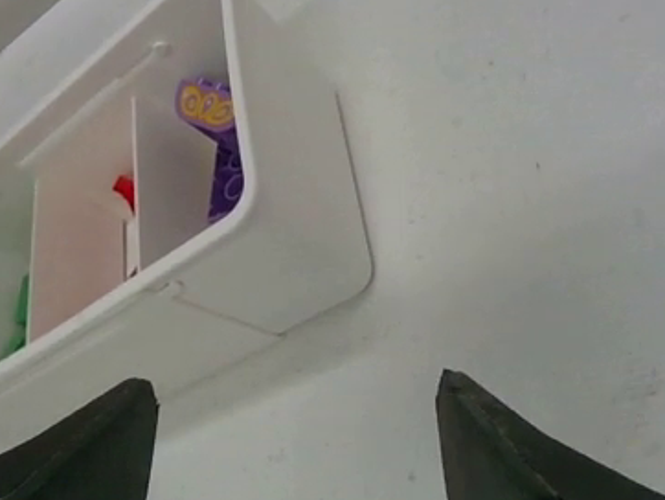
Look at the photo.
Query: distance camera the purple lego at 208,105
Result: 0.348m
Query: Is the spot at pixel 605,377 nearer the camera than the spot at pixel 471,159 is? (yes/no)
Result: yes
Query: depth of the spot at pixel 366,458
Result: 0.290m
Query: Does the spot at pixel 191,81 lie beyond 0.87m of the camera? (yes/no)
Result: no
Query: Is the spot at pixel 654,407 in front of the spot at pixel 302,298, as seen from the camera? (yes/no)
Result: yes
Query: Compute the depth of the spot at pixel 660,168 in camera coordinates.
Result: 0.259m
